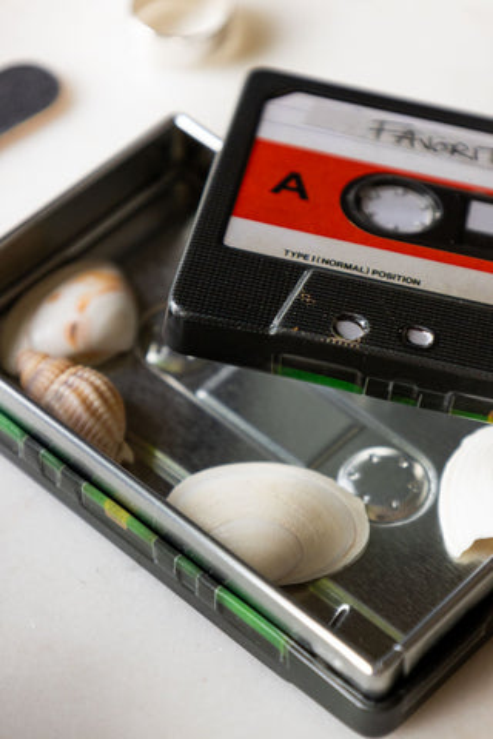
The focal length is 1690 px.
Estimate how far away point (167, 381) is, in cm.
27.8
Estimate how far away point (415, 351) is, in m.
0.247
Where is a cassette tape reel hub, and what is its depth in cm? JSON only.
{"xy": [392, 205], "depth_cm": 27.1}
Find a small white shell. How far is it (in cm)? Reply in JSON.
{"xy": [276, 518], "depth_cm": 25.0}
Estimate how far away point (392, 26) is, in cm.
33.7
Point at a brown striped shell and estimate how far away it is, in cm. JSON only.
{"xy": [77, 401], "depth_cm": 26.1}
